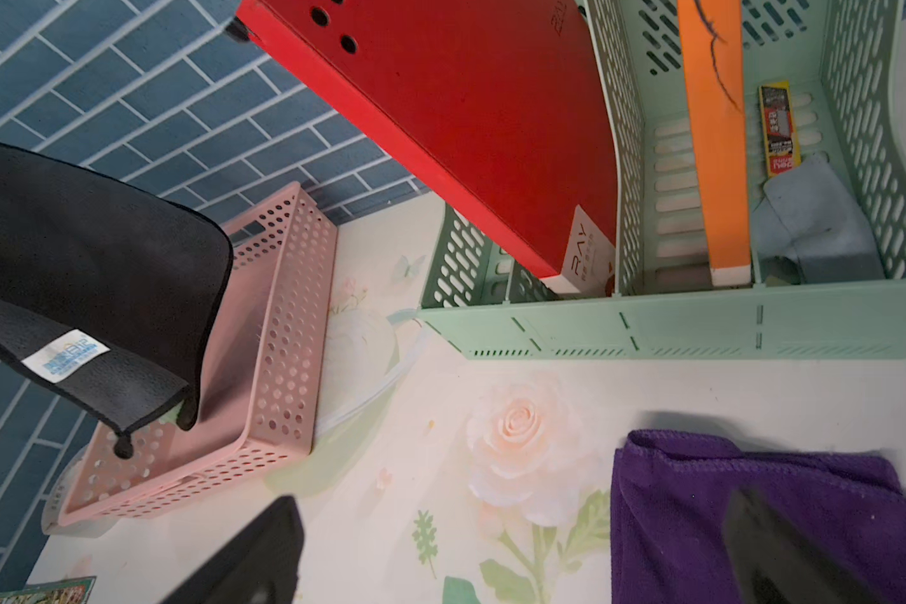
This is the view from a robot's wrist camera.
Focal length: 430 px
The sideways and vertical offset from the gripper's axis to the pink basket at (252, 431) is 0.221 m to the left and 0.206 m down.
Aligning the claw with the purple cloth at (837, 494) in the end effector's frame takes 0.193 m to the right and 0.134 m down.
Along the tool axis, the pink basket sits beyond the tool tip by 0.211 m.
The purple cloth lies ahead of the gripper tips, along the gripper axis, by 0.103 m.
